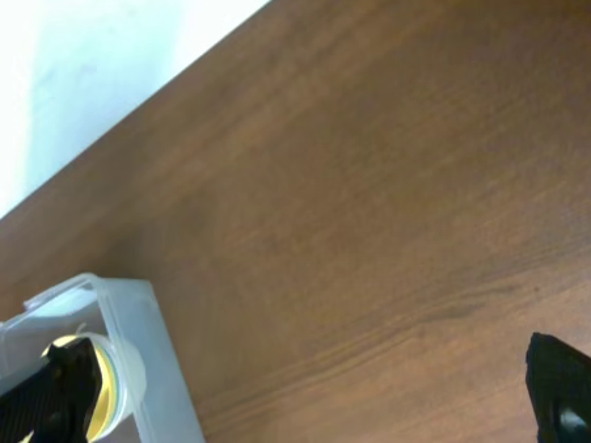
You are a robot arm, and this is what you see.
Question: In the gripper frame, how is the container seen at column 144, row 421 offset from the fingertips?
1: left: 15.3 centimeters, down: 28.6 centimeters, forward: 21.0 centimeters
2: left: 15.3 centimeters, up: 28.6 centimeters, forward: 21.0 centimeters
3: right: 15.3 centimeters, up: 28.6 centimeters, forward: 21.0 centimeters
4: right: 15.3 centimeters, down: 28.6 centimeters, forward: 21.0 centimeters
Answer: 1

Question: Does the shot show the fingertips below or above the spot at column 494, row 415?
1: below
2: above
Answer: 2

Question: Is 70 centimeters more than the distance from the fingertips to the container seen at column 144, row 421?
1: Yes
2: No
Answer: 1

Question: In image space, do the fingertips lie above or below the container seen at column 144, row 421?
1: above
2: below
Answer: 1

